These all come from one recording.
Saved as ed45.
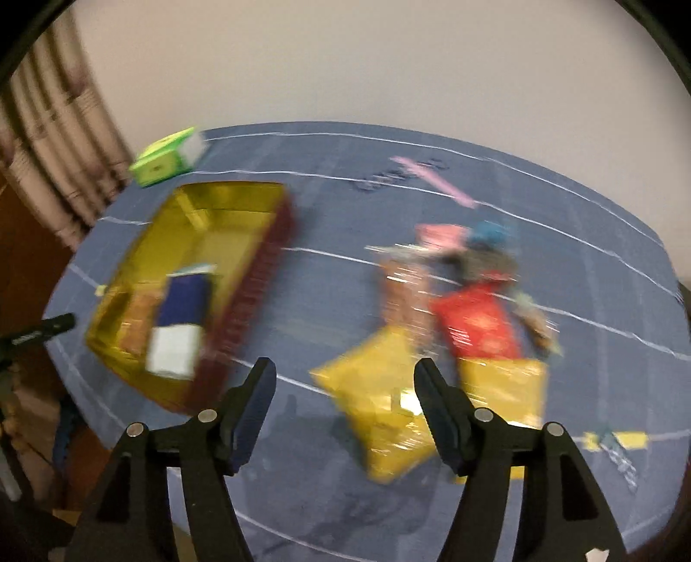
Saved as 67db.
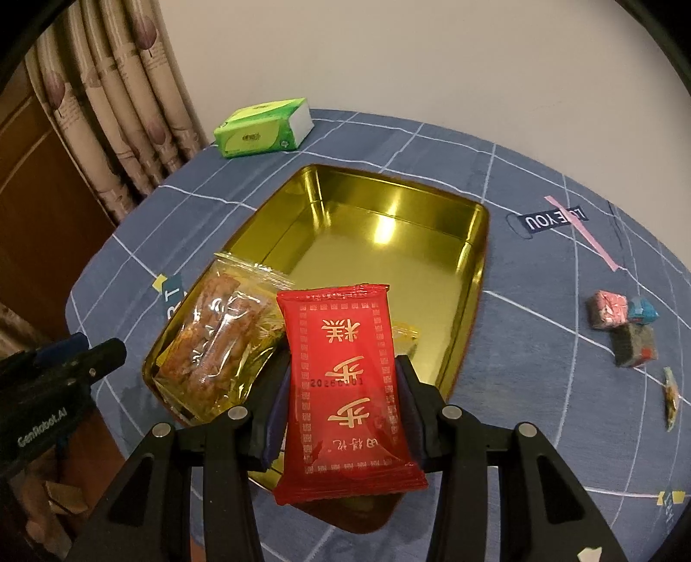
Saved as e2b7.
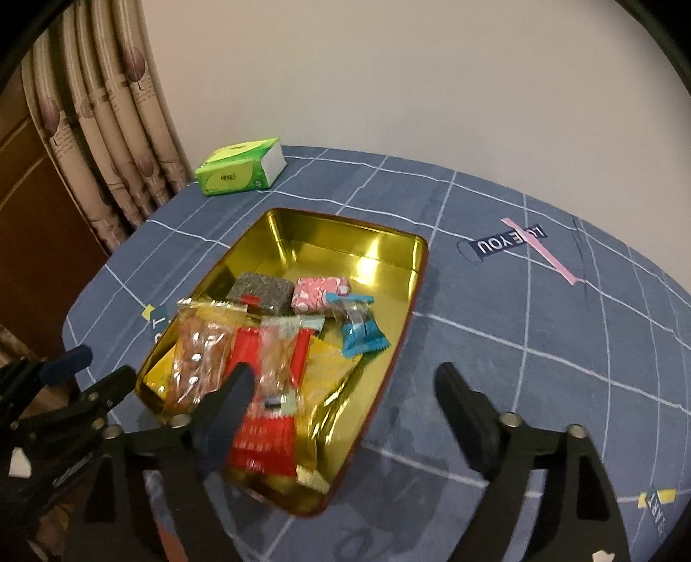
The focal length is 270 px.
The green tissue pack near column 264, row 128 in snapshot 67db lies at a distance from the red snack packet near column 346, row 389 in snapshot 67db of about 372 millimeters.
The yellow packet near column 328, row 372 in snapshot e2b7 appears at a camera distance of 184 millimeters.
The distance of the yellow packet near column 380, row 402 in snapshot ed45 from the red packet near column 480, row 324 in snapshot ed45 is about 99 millimeters.
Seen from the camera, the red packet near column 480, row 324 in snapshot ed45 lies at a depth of 192 millimeters.
